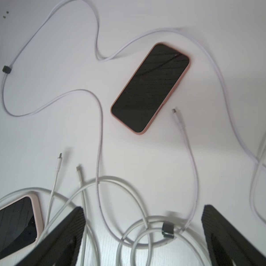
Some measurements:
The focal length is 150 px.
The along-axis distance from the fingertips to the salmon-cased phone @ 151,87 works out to 200mm.
